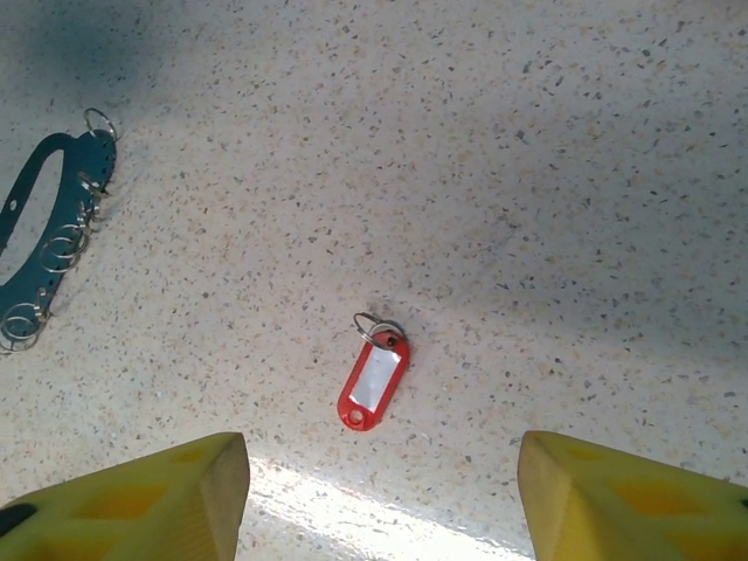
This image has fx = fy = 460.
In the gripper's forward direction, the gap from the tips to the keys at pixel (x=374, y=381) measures 4.0 in.
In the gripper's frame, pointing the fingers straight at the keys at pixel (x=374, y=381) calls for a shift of 0.1 in left and 2.4 in down.
